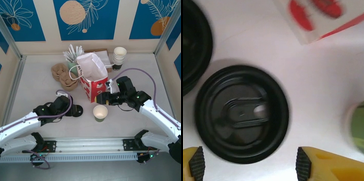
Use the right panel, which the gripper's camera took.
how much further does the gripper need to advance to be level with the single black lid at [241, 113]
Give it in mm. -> approx. 100 mm
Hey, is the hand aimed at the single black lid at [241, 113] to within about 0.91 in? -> no
